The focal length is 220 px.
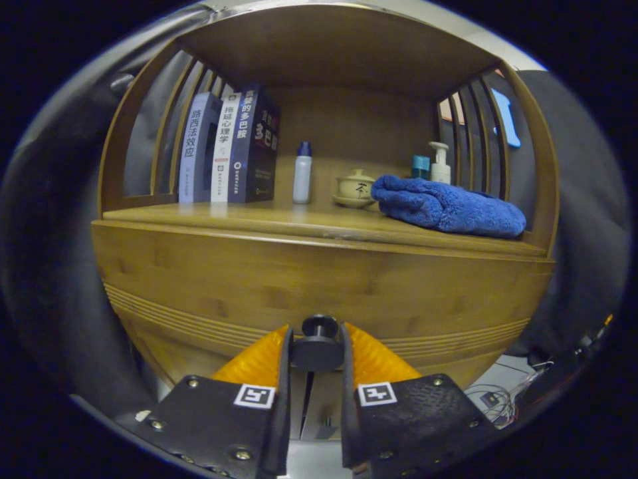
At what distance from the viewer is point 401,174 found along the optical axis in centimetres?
48.1

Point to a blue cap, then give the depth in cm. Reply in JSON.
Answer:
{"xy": [304, 149], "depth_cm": 38.5}

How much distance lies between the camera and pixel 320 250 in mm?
145

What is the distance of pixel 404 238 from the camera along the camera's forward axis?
6.04 inches

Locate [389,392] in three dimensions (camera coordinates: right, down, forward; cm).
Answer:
(2.6, 6.5, 5.8)

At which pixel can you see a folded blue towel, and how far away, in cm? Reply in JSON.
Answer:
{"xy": [446, 204], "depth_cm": 17.1}

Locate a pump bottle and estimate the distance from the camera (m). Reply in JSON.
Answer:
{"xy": [439, 162], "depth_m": 0.378}

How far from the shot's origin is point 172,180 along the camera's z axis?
302 millimetres

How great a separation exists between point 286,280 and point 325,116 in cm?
48.7

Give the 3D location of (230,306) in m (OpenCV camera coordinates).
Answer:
(-0.070, 0.060, 0.154)

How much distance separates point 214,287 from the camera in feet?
0.50

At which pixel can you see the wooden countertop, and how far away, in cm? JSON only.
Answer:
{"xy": [288, 219], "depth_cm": 17.5}

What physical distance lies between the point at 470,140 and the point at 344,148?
28.7 centimetres

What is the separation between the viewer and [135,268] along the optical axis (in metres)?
0.15

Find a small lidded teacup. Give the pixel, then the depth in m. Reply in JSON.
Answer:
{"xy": [354, 187], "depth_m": 0.376}

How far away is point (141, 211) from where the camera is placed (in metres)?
0.19

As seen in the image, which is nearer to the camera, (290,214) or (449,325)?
(449,325)

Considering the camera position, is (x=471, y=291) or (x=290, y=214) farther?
(x=290, y=214)

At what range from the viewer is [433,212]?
18.0 cm

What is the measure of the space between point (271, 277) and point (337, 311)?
5.6 cm

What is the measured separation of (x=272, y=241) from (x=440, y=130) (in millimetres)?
533

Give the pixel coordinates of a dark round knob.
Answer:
[319, 338]
